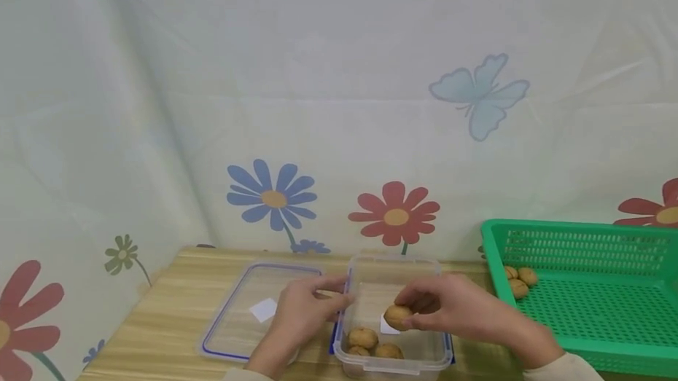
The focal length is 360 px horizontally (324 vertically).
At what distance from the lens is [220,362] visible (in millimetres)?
474

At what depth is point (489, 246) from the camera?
0.52 meters

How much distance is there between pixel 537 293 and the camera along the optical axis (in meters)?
0.56

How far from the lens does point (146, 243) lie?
0.61 m

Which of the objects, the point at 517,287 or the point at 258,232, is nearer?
the point at 517,287

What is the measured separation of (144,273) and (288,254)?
0.24 metres

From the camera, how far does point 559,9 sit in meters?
0.41

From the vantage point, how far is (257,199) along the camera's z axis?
2.013 feet

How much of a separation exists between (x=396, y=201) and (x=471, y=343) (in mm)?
259

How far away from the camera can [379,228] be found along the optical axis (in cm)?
62.3

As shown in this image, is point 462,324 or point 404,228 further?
point 404,228

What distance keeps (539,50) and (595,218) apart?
32.5cm

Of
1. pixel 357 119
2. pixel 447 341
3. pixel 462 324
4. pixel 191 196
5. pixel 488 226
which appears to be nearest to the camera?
pixel 462 324

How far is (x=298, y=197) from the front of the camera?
59.5cm

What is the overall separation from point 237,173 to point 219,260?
198mm

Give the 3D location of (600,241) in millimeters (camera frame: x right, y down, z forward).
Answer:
(430, 93, 569)

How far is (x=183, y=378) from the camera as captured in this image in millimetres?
454

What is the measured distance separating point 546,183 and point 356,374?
0.41 metres

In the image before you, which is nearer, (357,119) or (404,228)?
(357,119)

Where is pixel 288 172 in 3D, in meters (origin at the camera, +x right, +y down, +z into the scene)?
(-0.078, -0.031, 0.562)

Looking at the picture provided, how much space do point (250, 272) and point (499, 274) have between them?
0.41 meters

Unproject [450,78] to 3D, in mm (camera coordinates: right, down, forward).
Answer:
(140, -155, 457)

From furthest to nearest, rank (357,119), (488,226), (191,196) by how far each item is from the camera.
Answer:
(191,196), (488,226), (357,119)
